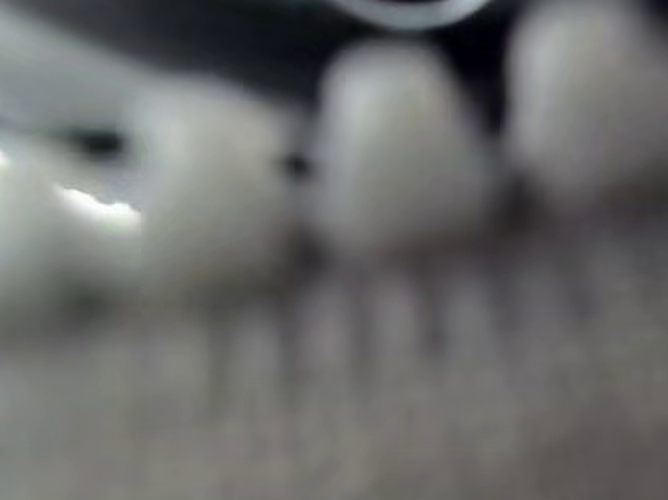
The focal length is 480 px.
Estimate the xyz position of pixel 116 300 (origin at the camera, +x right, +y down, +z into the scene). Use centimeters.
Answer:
(-2.3, 0.6, 5.8)

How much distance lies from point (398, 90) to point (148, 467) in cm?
4.6

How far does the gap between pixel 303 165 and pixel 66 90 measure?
0.061 metres

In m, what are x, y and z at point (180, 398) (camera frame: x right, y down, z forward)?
(-0.016, 0.015, 0.053)

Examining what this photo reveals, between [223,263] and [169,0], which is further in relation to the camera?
[169,0]

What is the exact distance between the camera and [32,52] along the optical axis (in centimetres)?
10.2

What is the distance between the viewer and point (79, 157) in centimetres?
11.4

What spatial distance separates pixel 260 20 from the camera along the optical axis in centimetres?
10.0

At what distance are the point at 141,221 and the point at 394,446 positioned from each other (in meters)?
0.036

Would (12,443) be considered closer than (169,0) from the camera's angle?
Yes

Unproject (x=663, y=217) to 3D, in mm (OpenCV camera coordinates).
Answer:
(34, -4, 46)

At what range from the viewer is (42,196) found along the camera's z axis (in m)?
0.060

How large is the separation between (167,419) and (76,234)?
0.074ft

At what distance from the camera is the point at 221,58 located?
10.1 cm

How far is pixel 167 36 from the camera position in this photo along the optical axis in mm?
100

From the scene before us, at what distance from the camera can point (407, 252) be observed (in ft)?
0.171

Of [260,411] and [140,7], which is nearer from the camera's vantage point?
[260,411]

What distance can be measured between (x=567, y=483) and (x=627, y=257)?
0.077 feet

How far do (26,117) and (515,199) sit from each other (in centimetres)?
10.3

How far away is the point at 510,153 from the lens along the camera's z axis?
0.052 metres

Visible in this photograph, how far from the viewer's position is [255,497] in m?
0.046
